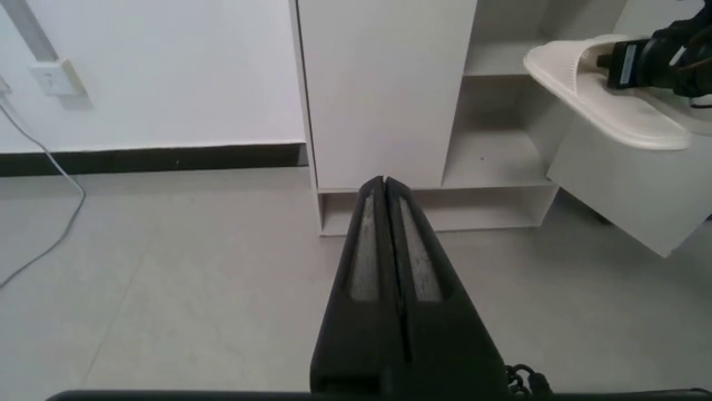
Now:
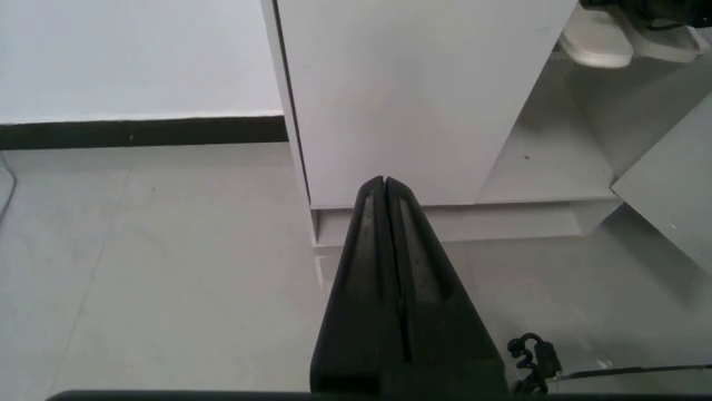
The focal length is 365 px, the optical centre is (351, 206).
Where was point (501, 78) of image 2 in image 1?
[439, 81]
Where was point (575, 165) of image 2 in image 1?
[517, 162]
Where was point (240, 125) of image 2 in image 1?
[263, 151]
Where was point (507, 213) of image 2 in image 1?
[475, 209]
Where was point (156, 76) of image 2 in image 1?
[204, 112]
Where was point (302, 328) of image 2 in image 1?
[311, 292]
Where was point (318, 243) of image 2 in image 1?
[324, 231]
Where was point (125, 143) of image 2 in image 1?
[172, 167]
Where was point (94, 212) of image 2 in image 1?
[146, 214]
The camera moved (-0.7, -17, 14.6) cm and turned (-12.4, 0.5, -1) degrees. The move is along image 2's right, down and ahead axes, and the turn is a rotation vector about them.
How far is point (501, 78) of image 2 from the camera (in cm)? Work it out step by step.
In image 1: (439, 81)
Lens distortion: small
Without the rotation = (439, 81) rotated by (12.4, -0.5, 1) degrees = (448, -14)
Disparity in y = -14 − 78 = -92 px
Pixels from centre = -14 − 206 = -220 px
Depth = (focal length × move down − pixels from centre × move ahead) ÷ disparity = (365 × (-17) − (-220) × 14.6) ÷ (-92) = (-6205 − (-3212)) ÷ (-92) = -2993 ÷ (-92) = 32.5 cm
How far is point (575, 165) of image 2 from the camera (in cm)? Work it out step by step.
In image 1: (517, 162)
Lens distortion: small
Without the rotation = (517, 162) rotated by (12.4, -0.5, 1) degrees = (523, 82)
Disparity in y = 82 − 165 = -83 px
Pixels from centre = 82 − 206 = -124 px
Depth = (focal length × move down − pixels from centre × move ahead) ÷ disparity = (365 × (-17) − (-124) × 14.6) ÷ (-83) = (-6205 − (-1810.4)) ÷ (-83) = -4394.6 ÷ (-83) = 52.9 cm
